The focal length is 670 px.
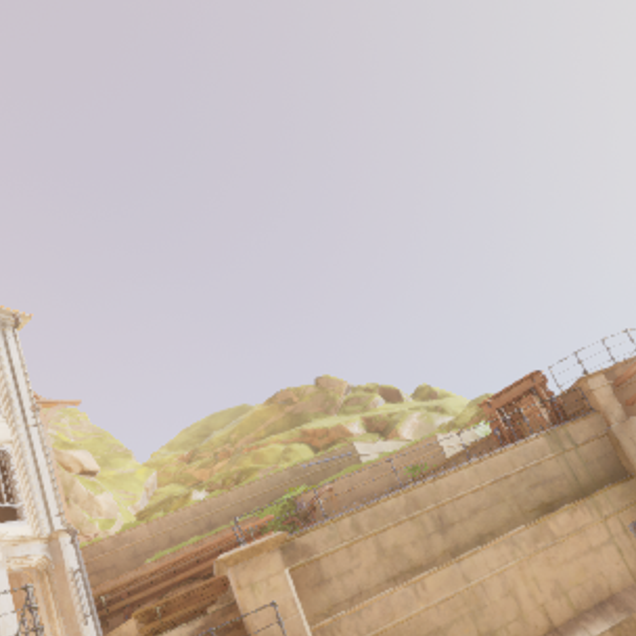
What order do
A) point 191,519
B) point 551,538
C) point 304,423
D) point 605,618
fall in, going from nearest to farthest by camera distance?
point 605,618 → point 551,538 → point 191,519 → point 304,423

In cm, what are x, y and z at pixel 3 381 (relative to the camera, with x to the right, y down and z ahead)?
(-1030, 231, 2496)

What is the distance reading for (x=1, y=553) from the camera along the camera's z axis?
20554 millimetres

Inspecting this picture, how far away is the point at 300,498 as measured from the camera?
24.3m

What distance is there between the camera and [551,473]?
58.4 feet

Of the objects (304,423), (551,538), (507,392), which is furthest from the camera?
(304,423)

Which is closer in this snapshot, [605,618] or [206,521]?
[605,618]

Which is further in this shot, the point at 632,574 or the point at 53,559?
the point at 53,559

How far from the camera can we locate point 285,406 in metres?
39.8

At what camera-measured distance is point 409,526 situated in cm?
1668

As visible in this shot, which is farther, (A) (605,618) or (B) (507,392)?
(B) (507,392)

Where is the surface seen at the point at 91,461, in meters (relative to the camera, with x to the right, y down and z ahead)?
(-9.38, 6.35, 30.92)

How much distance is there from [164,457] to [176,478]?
2522 mm

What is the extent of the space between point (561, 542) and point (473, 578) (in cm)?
269

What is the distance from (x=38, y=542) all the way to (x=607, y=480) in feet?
56.9

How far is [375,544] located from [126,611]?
1106cm

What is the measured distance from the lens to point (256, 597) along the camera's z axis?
14.9 meters

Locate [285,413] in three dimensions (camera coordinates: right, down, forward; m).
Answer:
(-1.51, 5.68, 39.31)

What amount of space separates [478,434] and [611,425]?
8.11 m

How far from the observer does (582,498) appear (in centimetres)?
1726

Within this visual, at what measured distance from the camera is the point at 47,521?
22944mm

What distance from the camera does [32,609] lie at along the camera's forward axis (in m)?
12.2

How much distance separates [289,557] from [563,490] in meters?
7.64
